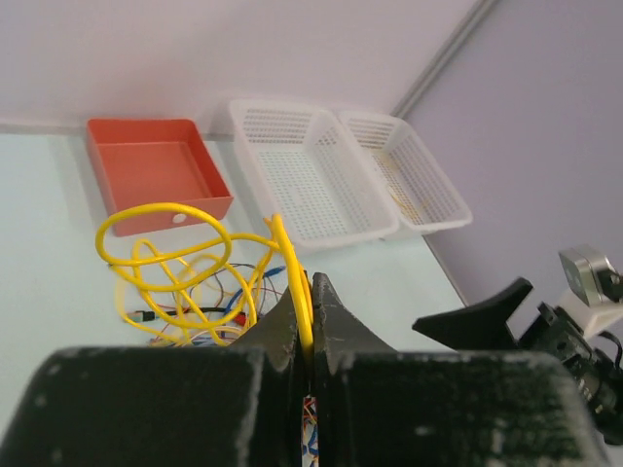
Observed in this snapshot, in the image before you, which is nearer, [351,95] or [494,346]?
[494,346]

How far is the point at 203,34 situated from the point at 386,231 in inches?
18.24

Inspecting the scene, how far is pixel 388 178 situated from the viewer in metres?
1.014

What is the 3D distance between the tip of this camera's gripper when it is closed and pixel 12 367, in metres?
0.471

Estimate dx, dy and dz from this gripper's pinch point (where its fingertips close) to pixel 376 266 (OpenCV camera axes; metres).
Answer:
(0.131, 0.045, 0.654)

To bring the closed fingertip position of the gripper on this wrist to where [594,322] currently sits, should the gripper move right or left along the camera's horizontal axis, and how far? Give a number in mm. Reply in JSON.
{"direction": "right", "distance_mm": 224}

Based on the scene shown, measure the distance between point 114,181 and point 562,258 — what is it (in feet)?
2.084

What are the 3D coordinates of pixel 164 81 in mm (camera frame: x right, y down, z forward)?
(-263, -272, 662)

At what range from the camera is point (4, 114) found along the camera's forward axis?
1.942 ft

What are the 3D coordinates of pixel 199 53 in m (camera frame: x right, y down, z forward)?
(-0.198, -0.313, 0.645)

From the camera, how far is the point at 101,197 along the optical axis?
603 millimetres

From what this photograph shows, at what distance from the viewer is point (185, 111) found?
0.736 metres

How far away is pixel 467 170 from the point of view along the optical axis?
0.915 m

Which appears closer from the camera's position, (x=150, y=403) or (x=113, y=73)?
(x=150, y=403)

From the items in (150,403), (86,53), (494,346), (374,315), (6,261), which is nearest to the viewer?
(150,403)

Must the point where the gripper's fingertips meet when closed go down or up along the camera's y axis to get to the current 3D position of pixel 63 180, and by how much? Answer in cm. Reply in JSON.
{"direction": "up", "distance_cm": 10.5}

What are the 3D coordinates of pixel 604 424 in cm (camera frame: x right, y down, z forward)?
(23.6, 15.4, 30.8)

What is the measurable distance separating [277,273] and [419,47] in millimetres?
610

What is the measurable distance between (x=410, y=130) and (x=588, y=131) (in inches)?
16.20

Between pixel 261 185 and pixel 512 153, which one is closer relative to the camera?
pixel 261 185

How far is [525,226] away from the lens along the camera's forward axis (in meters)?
0.823

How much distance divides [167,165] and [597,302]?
659 mm

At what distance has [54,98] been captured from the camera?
1.986 ft

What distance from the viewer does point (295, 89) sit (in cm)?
80.8

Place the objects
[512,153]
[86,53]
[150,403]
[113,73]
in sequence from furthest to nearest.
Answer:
[512,153], [113,73], [86,53], [150,403]

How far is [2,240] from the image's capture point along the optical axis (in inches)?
19.88

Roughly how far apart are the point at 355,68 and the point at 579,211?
545mm
